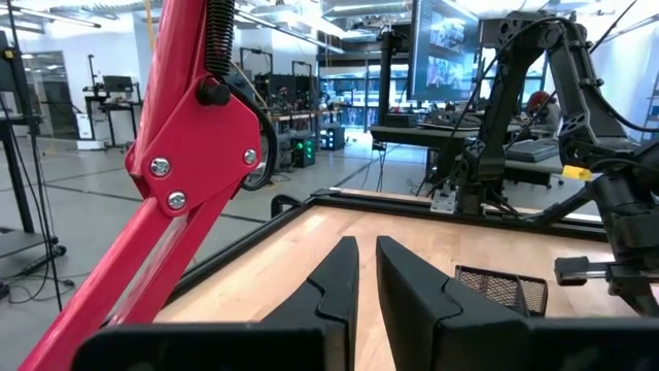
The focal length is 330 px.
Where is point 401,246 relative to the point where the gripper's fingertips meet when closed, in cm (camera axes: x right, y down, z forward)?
(1.0, -0.3, -1.4)

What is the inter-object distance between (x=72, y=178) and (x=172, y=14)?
17.269ft

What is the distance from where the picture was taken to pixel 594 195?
0.44 m

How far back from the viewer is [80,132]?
510.4 centimetres

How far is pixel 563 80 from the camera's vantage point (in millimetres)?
478

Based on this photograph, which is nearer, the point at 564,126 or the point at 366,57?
the point at 564,126

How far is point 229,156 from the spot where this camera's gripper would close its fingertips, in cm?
6.8

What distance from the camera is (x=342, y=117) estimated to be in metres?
5.32

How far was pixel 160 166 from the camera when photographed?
4.59 inches

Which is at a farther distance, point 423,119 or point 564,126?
point 423,119

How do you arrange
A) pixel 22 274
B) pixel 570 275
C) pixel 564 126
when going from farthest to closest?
pixel 22 274
pixel 564 126
pixel 570 275

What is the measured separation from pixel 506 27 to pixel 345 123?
15.933 feet

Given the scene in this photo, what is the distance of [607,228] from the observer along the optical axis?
1.314 feet

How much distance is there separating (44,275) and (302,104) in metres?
3.78

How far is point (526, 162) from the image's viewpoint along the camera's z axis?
3.496 ft

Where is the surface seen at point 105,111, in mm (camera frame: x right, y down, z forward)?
(-3532, -1201, 5148)

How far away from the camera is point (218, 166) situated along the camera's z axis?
135 millimetres

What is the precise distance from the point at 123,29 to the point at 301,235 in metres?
5.87

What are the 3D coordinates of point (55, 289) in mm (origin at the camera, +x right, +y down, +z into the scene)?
(-1692, 611, 2014)

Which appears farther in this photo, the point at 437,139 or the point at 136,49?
the point at 136,49

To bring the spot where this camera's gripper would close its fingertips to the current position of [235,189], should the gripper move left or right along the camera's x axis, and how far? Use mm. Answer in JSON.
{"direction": "left", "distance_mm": 52}

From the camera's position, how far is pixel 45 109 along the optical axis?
4.95 meters

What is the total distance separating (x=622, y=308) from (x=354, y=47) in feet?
17.81

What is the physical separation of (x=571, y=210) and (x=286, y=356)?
0.77 metres

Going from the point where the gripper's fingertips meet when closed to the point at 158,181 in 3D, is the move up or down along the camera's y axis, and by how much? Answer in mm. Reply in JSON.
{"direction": "up", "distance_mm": 22}

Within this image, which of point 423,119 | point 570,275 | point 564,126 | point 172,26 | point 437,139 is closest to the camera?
point 172,26

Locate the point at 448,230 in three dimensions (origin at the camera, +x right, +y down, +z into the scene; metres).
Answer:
(0.239, 0.085, 0.685)
